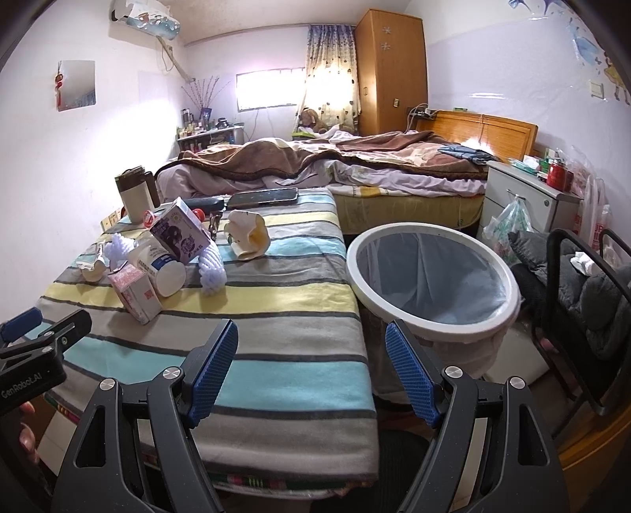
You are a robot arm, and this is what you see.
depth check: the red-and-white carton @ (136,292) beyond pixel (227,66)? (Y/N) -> N
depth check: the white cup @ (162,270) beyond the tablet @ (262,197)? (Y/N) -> N
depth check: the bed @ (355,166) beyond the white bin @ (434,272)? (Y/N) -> Y
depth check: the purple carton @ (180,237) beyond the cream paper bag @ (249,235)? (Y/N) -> N
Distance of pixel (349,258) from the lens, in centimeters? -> ~30.1 centimeters
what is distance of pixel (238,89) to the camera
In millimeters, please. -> ~2357 millimeters
